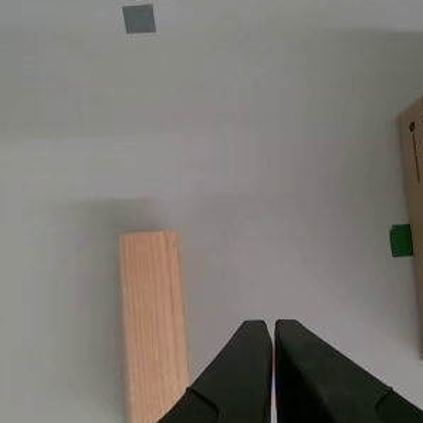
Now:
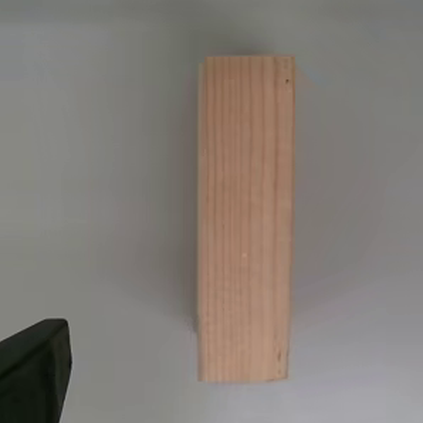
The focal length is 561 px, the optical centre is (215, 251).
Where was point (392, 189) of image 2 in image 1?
[253, 313]
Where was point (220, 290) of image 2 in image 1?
[142, 378]
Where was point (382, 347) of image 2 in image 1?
out of view
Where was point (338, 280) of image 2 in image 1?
hidden
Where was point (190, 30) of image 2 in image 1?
[111, 220]
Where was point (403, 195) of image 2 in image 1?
[261, 316]
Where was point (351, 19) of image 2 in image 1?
[213, 208]
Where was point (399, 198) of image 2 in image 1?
[259, 318]
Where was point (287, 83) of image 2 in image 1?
[173, 245]
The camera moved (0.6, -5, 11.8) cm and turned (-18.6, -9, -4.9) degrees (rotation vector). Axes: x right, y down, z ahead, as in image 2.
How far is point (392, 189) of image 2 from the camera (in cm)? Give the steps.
Match in image 1: (253, 313)
Lens distortion: small
Without the rotation = (253, 313) rotated by (18.6, 9, 4.9) degrees = (348, 135)
Shift in y = 135 - 189 = -54 px
Pixels from centre = 135 - 251 = -116 px
Depth = (focal length · move down - pixels from centre · move ahead) / shift = (561 · (-5) - (-116) · 11.8) / (-54) = (-2805 - (-1368.8)) / (-54) = -1436.2 / (-54) = 26.6 cm
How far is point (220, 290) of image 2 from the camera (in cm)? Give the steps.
Match in image 1: (142, 378)
Lens distortion: small
Without the rotation = (142, 378) rotated by (18.6, 9, 4.9) degrees = (229, 190)
Shift in y = 190 - 290 = -100 px
Pixels from centre = 190 - 251 = -61 px
Depth = (focal length · move down - pixels from centre · move ahead) / shift = (561 · (-5) - (-61) · 11.8) / (-100) = (-2805 - (-719.8)) / (-100) = -2085.2 / (-100) = 20.9 cm
